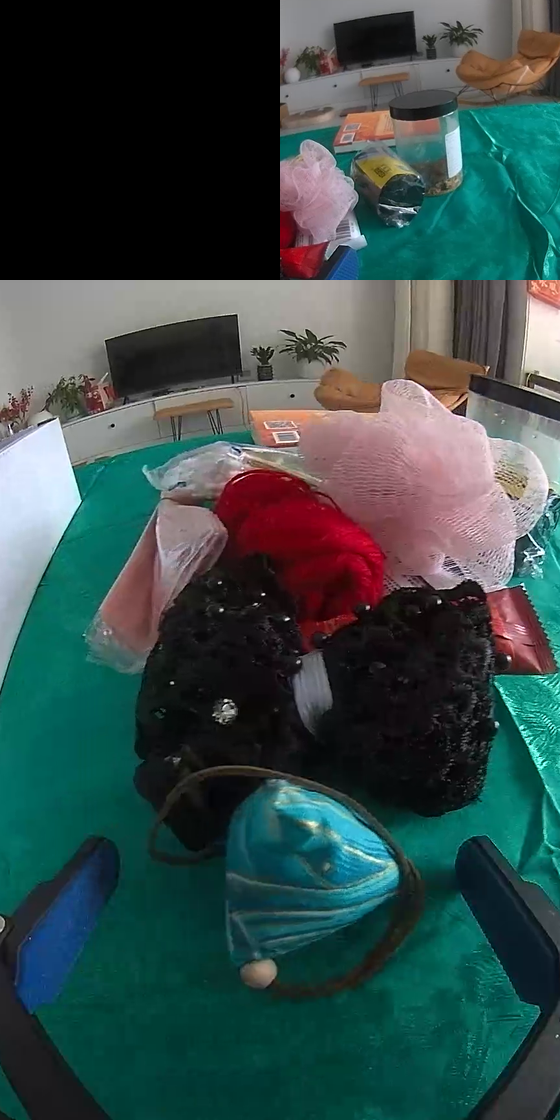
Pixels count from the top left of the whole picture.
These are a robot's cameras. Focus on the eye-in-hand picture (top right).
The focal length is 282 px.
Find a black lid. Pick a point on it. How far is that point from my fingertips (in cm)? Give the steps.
Where the fingertips would meet: pixel (462, 248), depth ≈ 12.9 cm
Black lid: pixel (424, 106), depth ≈ 30.1 cm
Ahead = object depth − fingertip depth = 30.1 − 12.9 = 17.2 cm
Right of the fingertips ≈ -4.0 cm
Down from the fingertips ≈ -10.7 cm
Straight-line distance = √(ahead² + right² + down²) = √(17.2² + (-4.0)² + (-10.7)²) = 20.6 cm
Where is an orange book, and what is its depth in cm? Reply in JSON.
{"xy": [368, 130], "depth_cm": 51.7}
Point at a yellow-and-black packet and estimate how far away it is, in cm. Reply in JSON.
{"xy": [391, 184], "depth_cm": 28.1}
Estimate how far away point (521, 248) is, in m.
0.261
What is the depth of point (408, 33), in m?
2.612
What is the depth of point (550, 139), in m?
0.486
